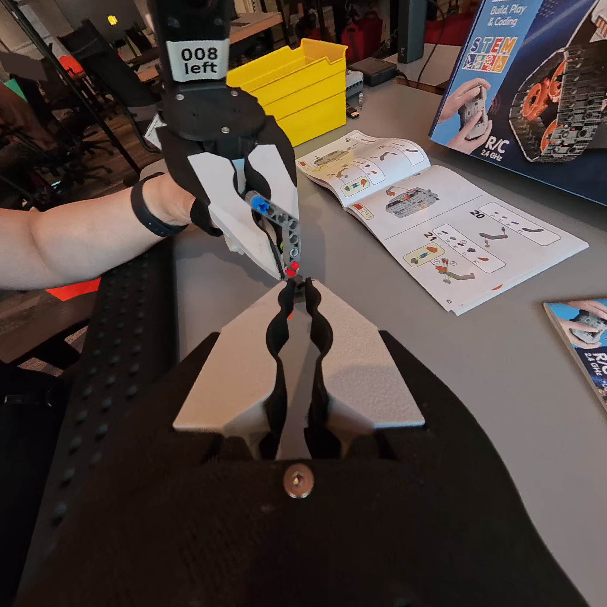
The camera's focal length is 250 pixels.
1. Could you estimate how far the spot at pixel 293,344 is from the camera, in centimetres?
22.3 cm
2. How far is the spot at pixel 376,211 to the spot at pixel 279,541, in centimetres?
29.3 cm
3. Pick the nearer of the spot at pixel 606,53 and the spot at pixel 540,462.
the spot at pixel 540,462
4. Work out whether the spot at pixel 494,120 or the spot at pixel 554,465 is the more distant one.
the spot at pixel 494,120
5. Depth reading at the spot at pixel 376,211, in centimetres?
28.4 cm
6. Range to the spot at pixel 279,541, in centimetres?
4.3 cm
